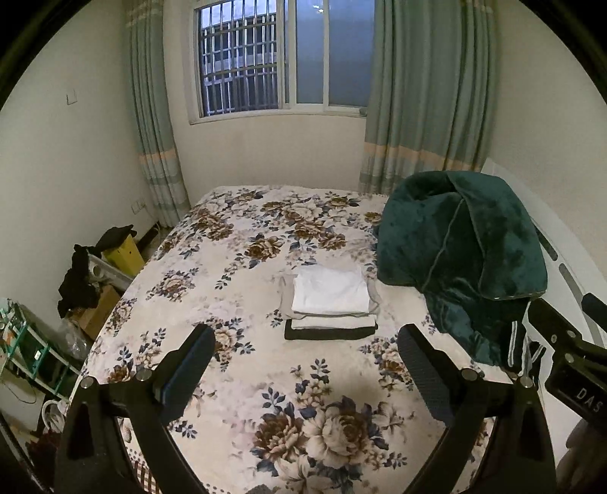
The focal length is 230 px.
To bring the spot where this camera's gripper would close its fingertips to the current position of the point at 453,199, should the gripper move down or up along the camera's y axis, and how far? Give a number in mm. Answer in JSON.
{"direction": "up", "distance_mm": 310}

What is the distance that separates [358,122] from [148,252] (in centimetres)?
219.3

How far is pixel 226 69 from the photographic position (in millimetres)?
1410

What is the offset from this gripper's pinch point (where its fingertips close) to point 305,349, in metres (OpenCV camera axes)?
(0.004, 0.265, 0.606)

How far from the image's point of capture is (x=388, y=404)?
58.4 cm

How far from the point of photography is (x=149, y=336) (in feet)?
2.373

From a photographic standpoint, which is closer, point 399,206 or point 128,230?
point 399,206

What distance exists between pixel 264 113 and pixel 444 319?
1.728m

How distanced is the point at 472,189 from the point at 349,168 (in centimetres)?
95.2

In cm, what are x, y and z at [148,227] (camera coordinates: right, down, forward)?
(-159.6, -32.3, 198.0)

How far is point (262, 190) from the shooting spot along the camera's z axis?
1.575 metres

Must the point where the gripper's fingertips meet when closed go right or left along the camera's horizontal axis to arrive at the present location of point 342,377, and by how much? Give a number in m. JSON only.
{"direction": "right", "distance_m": 0.120}

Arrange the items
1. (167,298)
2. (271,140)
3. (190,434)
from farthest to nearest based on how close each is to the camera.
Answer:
(271,140), (167,298), (190,434)

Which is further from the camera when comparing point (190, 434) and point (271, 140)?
point (271, 140)

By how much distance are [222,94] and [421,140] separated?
5.496 feet

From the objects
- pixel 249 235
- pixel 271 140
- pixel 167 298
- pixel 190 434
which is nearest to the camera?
pixel 190 434

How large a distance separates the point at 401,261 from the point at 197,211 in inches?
50.06

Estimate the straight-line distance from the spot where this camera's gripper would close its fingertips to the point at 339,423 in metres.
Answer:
0.616

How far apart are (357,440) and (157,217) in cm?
251.6

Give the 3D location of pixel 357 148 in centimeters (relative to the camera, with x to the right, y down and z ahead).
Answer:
(37.9, -79.1, 151.5)

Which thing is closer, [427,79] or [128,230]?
[427,79]

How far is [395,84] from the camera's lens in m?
1.094

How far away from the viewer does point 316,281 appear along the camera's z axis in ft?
2.445

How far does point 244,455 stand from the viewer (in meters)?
0.461

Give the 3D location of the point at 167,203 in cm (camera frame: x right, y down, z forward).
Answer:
(-132.1, -53.2, 191.3)

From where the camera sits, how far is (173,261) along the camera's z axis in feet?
3.458
